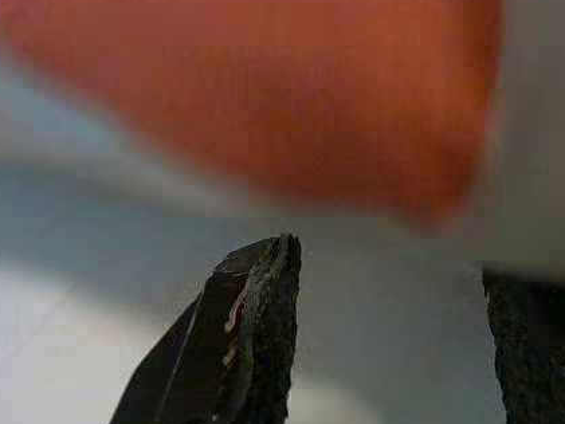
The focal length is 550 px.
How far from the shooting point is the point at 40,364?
0.563 ft

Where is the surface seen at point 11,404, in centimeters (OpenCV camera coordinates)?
(-7.8, 5.6, 16.8)

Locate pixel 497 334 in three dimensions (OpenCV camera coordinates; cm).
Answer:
(3.5, 2.0, 8.6)

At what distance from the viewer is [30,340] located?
0.176 meters

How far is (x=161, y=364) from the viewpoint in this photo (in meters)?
0.070

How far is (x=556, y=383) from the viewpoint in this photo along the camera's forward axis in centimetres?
6.5

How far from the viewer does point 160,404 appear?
65mm

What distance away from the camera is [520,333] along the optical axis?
2.94 inches

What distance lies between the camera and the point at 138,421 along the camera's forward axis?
6.4 centimetres

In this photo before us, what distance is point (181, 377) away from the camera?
0.223 feet

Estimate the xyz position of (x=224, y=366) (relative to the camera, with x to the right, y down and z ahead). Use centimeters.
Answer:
(-0.7, 1.9, 6.9)

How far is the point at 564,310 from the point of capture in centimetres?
6.9
